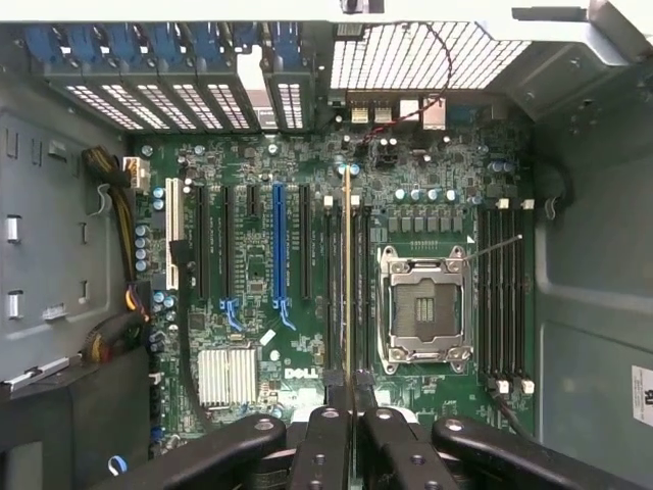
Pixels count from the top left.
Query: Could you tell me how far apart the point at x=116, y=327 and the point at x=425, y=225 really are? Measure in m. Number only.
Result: 0.234
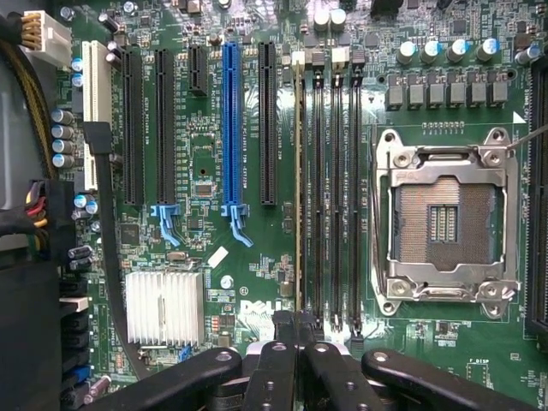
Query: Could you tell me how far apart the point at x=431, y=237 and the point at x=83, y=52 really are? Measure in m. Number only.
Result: 0.221
